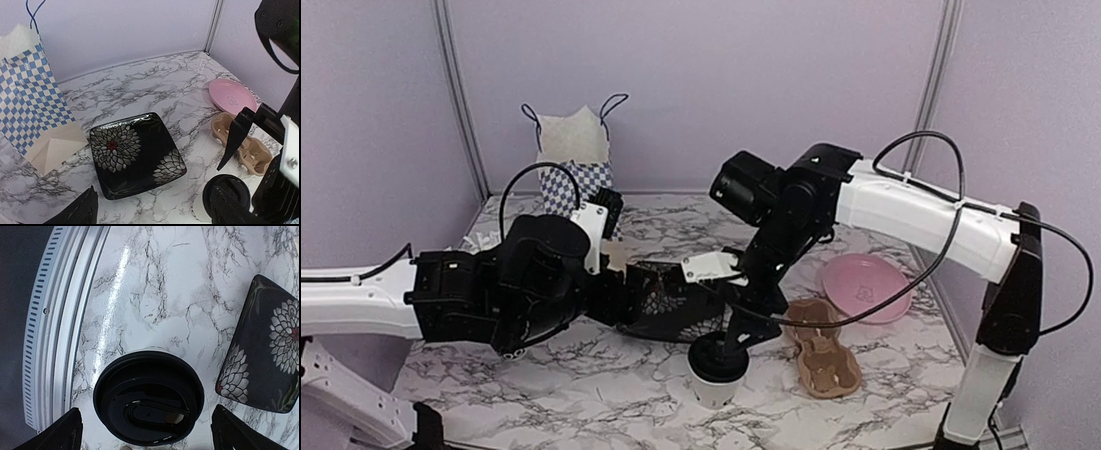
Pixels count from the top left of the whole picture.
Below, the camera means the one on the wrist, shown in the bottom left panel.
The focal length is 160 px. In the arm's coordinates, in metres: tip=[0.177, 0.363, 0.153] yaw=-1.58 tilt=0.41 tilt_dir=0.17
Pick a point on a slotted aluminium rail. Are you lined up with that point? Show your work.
Slotted aluminium rail: at (52, 319)
Going straight down, the gripper lands at: (148, 408)
Error right in the picture ≈ -0.175 m
Error up in the picture ≈ 0.075 m
Picture right, in the arm's axes = (cos(yaw), sin(yaw)) = (cos(-1.58), sin(-1.58)) = (-0.009, -1.000)
Picture up, in the arm's axes = (-sin(yaw), cos(yaw)) = (1.000, -0.009)
Move = error right × picture right + error up × picture up = -0.175 × (-0.009, -1.000) + 0.075 × (1.000, -0.009) = (0.077, 0.174) m
Target = tip + move = (0.177, 0.363) + (0.077, 0.174) = (0.254, 0.537) m
Distance to move = √(0.077² + 0.174²) = 0.190 m
Lined up (within 0.02 m)? 0.190 ≥ 0.02, so no
